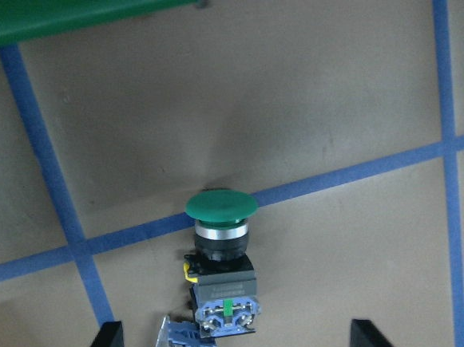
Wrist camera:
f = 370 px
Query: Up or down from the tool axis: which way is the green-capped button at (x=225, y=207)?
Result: up
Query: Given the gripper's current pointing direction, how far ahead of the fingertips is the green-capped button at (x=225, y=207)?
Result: 31 millimetres
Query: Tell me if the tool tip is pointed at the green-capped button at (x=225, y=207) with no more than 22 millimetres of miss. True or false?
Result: false
